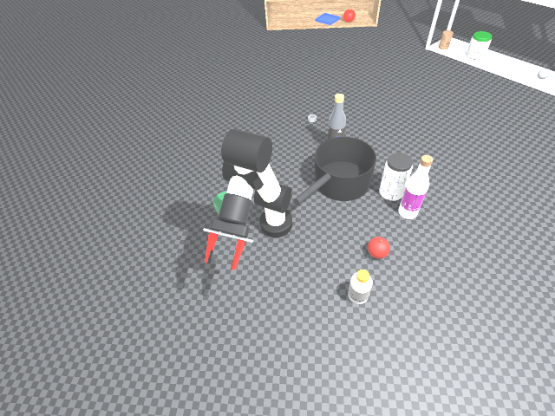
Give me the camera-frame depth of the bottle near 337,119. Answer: The bottle near 337,119 sits about 1185 mm away.
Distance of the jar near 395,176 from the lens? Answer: Around 1046 mm.
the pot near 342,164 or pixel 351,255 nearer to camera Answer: Pixel 351,255 sits closer.
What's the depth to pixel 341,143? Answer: Close to 1205 mm.
